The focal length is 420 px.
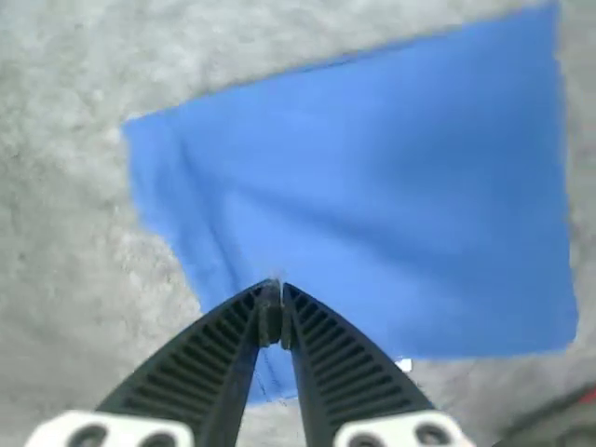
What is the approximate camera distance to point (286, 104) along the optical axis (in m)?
0.180

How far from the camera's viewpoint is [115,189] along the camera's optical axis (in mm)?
194

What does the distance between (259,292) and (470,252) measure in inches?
4.85

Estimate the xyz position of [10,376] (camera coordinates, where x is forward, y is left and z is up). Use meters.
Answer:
(0.234, 0.166, -0.086)

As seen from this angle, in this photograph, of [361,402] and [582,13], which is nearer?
[361,402]

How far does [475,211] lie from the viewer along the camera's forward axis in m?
0.198

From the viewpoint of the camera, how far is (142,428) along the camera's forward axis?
7.1cm

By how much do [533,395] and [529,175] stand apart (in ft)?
0.426

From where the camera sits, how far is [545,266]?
208 millimetres

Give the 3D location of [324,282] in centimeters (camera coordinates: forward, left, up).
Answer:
(21.2, -0.9, -3.0)

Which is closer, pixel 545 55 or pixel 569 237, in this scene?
pixel 545 55

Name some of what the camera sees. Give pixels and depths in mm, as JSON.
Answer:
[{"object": "blue fabric shirt", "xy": [372, 204], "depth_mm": 196}]

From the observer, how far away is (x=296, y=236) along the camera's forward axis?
202 mm

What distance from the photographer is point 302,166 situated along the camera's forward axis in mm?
190

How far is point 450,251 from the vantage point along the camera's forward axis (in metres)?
0.205

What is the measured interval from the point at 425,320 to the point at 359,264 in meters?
0.048

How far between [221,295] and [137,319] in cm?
4.7

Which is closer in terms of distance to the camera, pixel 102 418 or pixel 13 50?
pixel 102 418
